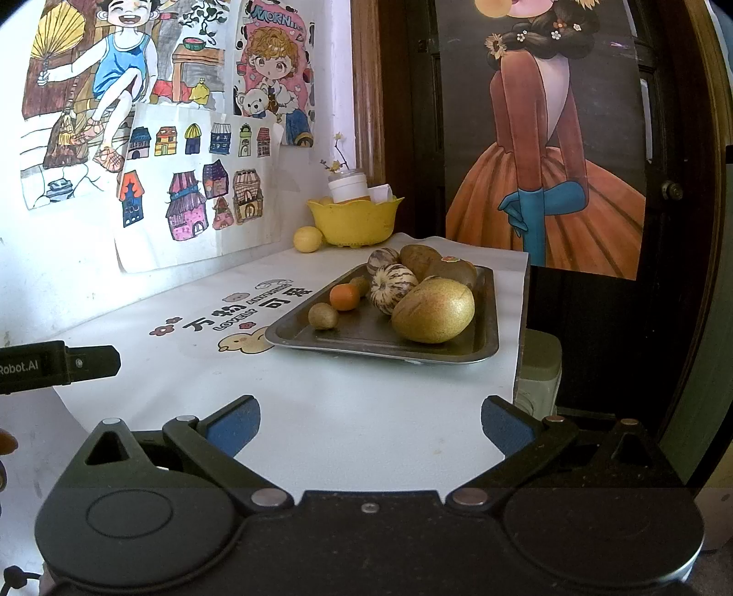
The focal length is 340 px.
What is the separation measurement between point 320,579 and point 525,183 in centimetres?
99.1

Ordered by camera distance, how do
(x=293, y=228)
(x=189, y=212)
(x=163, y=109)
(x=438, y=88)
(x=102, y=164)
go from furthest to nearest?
(x=438, y=88) > (x=293, y=228) > (x=189, y=212) > (x=163, y=109) > (x=102, y=164)

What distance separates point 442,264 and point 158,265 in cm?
40.0

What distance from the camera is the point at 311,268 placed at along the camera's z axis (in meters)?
0.58

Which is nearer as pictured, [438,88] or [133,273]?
[133,273]

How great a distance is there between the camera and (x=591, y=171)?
727 millimetres

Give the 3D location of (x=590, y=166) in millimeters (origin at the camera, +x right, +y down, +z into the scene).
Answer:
(597, -402, 722)

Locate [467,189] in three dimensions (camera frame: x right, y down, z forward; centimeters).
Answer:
(28.1, -36.2, 91.3)

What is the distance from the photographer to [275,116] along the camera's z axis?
24.08 inches

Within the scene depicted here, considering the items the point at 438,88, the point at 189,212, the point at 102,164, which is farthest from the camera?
the point at 438,88

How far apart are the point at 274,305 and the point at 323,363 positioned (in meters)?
0.17

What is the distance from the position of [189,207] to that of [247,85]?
28.1 cm

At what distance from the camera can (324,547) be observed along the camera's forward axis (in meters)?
0.04

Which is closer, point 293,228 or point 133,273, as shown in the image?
point 133,273

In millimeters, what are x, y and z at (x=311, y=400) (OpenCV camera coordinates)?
(-40, 59, 229)

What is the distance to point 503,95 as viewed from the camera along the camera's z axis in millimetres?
757

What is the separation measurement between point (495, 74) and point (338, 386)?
0.96 m

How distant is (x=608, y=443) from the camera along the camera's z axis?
0.214 ft

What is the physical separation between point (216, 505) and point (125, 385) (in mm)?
264

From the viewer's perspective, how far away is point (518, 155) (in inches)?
31.88

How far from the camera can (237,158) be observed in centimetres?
55.0

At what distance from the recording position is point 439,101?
84.7 cm

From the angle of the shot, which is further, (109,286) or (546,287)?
(546,287)
